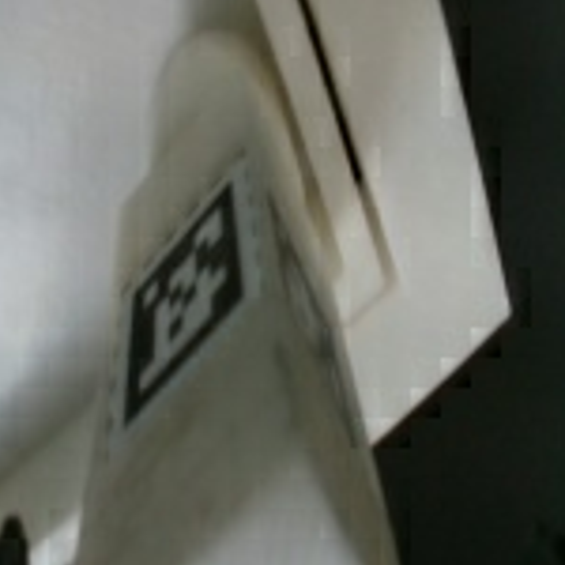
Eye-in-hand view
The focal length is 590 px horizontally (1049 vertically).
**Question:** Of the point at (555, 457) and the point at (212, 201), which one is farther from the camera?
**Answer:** It's the point at (555, 457).

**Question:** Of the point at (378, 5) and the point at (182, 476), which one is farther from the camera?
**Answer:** It's the point at (378, 5).

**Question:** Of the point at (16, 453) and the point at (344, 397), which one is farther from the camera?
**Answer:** It's the point at (16, 453).

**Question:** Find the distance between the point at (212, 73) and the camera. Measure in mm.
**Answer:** Its depth is about 122 mm.

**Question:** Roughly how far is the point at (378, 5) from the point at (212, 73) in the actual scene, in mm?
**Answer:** Approximately 34 mm.

